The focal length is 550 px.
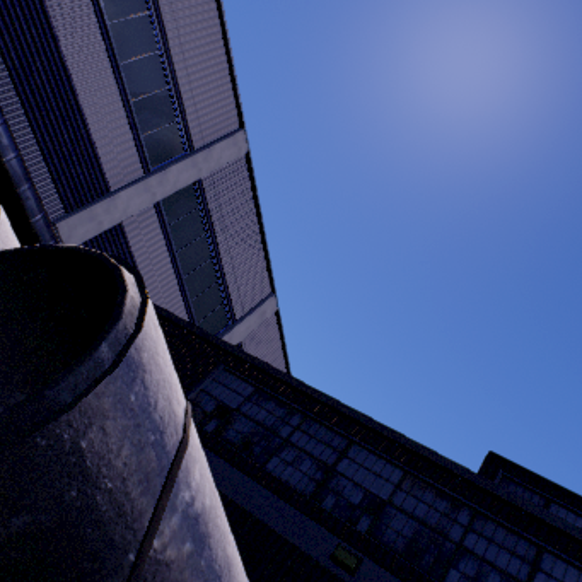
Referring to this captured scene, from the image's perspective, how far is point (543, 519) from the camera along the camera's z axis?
9.38m

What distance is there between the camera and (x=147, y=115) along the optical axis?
17.5 m

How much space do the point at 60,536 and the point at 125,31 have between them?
15553mm

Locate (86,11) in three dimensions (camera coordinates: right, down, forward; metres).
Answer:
(-5.45, -7.62, 14.83)

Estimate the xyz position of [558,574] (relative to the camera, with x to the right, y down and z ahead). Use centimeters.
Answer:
(438, 453, 898)

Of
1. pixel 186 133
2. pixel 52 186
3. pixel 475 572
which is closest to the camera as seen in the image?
pixel 475 572

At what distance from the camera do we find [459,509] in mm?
10067

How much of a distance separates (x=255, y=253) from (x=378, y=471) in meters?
14.1

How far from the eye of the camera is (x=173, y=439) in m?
4.42

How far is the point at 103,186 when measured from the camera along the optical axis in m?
17.3

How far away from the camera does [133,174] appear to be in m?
17.9

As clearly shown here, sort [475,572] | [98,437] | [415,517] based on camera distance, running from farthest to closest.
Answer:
[415,517] > [475,572] > [98,437]

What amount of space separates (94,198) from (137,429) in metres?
14.6

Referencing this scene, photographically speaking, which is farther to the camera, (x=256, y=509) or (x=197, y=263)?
(x=197, y=263)

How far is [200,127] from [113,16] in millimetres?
4546

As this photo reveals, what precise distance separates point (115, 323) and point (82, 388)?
44 centimetres

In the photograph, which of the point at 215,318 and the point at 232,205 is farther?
the point at 215,318

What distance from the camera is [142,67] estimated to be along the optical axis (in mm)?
16779

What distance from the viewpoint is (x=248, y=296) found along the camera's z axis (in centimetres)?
2436

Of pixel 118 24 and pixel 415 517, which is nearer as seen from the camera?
pixel 415 517

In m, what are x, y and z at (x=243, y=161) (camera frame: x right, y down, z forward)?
(-1.76, -5.13, 21.19)

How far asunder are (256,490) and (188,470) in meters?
6.61

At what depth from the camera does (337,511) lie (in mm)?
10494
